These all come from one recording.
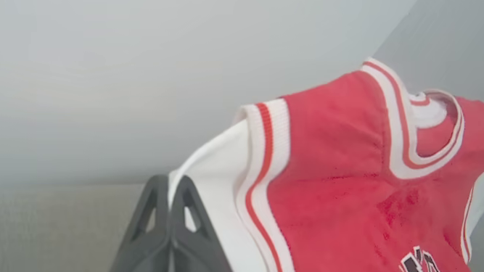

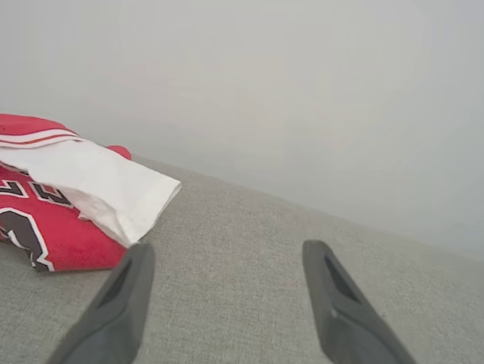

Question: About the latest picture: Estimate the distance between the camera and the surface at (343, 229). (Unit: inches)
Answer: approx. 16.4 inches

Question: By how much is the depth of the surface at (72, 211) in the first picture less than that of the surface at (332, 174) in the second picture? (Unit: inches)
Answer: 14.2 inches

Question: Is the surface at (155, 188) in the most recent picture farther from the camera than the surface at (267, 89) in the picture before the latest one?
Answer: no

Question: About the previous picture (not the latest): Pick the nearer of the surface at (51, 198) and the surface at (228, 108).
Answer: the surface at (51, 198)

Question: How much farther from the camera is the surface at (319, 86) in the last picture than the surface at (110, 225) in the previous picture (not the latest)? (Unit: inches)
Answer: 11.1 inches

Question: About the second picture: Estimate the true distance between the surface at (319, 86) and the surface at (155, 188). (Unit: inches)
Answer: approx. 14.9 inches

